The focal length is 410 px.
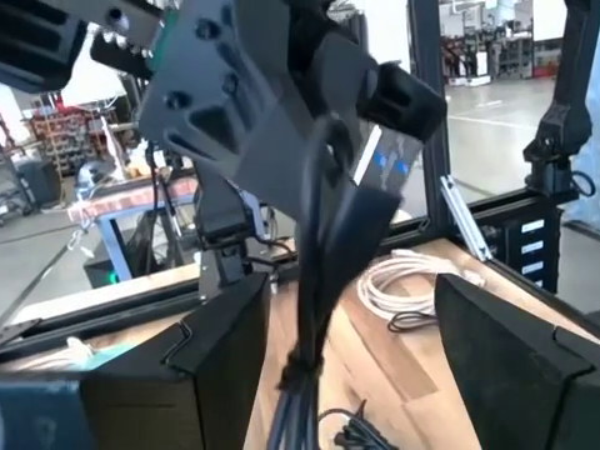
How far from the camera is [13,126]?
14.517ft

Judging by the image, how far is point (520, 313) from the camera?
7.9 cm

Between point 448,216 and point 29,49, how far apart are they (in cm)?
65.6

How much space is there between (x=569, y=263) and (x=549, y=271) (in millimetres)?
1733

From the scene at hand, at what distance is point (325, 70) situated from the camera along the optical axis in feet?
0.451

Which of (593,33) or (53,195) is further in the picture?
(53,195)

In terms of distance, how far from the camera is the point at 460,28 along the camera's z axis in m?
4.651

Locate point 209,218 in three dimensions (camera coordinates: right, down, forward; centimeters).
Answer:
(-13.1, -1.0, 59.9)

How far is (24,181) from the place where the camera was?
4.654 meters

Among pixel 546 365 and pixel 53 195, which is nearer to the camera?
pixel 546 365

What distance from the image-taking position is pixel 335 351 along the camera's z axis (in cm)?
49.0

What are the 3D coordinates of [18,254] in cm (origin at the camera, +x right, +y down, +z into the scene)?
(-275.7, 28.8, 408.2)

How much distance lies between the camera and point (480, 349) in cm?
8.1

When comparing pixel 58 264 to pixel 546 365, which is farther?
pixel 58 264

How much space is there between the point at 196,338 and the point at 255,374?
1.25 inches

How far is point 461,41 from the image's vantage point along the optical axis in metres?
4.690

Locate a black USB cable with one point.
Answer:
(316, 251)

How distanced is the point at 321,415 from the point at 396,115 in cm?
32.0
